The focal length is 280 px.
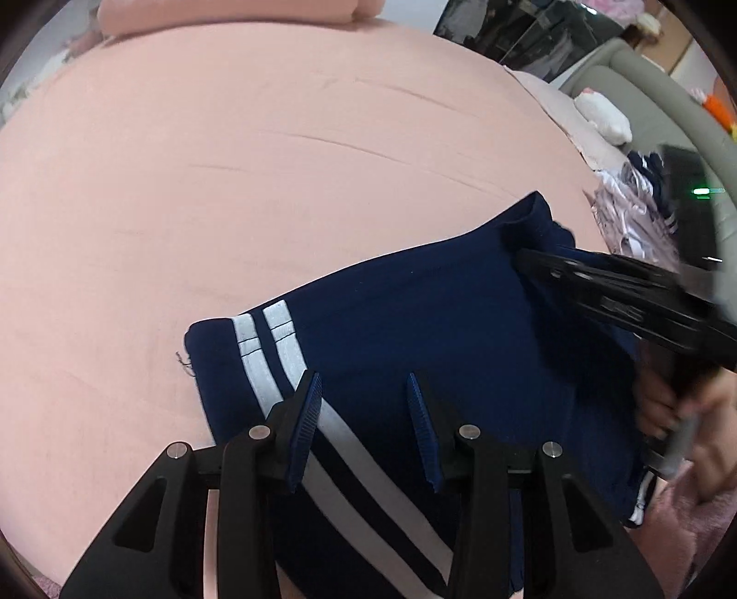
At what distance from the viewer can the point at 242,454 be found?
0.064 metres

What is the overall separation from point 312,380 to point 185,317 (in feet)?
0.217

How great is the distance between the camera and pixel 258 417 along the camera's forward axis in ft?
0.346

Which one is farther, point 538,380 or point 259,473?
point 538,380

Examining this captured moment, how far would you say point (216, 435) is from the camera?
9.8cm

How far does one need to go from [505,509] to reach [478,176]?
24.6 centimetres

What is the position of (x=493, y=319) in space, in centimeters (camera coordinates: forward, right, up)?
(15.5, 7.8, -0.8)

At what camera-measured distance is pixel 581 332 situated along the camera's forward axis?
158mm

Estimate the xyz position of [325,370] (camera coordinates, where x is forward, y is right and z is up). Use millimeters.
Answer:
(122, -16, -28)

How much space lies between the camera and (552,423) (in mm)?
142

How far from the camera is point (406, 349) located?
135 millimetres

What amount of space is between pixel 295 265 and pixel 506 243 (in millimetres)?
141

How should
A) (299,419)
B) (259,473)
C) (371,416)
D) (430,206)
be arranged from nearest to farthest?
(259,473) < (299,419) < (371,416) < (430,206)

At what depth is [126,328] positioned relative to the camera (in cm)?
10.0

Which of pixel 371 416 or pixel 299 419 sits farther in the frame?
pixel 371 416

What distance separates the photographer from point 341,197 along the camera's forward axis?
6.34 inches

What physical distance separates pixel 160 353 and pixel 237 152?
0.439ft
